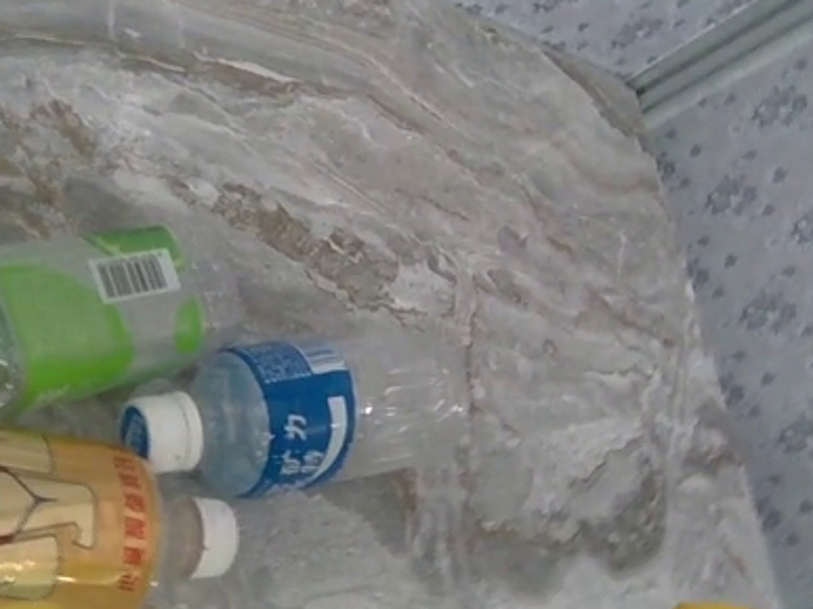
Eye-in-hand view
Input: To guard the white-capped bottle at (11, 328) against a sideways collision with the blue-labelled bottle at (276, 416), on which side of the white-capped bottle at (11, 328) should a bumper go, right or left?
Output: right
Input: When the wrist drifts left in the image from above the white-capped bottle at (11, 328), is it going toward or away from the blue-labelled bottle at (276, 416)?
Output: away from
